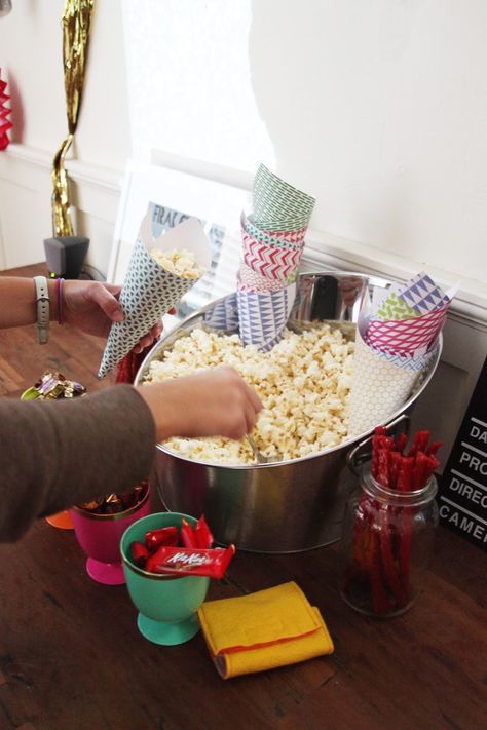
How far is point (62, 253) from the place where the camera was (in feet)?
4.95

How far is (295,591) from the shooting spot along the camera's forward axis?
72cm

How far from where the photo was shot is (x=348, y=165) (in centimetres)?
103

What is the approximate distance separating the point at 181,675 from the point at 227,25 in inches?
46.5

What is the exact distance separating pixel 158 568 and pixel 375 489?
0.28 metres

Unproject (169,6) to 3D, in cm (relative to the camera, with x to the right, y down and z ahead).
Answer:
(-17, -81, 128)

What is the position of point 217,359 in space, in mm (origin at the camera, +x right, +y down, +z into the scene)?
(-46, -9, 996)

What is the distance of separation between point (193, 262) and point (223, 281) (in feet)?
0.88

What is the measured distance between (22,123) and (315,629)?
1898mm

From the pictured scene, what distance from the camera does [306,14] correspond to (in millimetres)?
1010

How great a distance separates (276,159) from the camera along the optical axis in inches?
45.9

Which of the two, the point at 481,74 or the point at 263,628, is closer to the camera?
the point at 263,628

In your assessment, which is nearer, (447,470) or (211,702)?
(211,702)

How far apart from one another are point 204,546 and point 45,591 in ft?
0.81

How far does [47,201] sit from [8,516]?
169 cm

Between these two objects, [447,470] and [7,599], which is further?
[447,470]

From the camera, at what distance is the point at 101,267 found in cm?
177

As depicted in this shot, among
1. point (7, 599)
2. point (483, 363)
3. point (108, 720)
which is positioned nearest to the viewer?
point (108, 720)

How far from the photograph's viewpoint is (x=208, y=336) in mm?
1036

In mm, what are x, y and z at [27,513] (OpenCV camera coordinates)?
(-178, 122, 461)

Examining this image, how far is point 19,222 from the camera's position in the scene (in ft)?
7.18

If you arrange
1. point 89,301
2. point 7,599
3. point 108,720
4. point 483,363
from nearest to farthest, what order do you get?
point 108,720 < point 7,599 < point 483,363 < point 89,301

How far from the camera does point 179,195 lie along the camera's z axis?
1.32 meters
